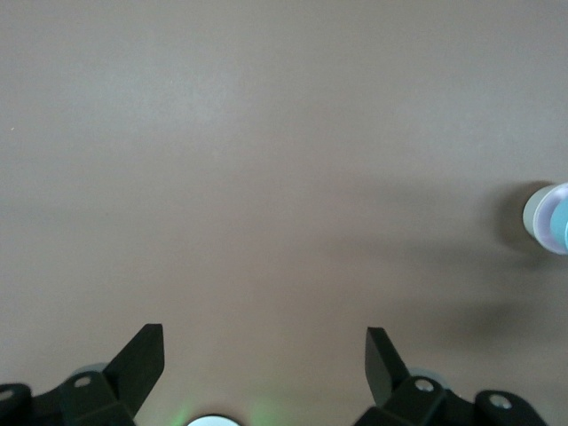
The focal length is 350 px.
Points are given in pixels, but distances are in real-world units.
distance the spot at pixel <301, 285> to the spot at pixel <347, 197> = 18 centimetres
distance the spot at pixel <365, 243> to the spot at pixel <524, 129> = 33 centimetres
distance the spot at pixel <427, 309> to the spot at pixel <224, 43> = 58 centimetres
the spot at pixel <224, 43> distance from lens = 55 centimetres
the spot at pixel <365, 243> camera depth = 61 centimetres
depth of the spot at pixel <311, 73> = 56 centimetres
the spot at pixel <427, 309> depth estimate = 63 centimetres
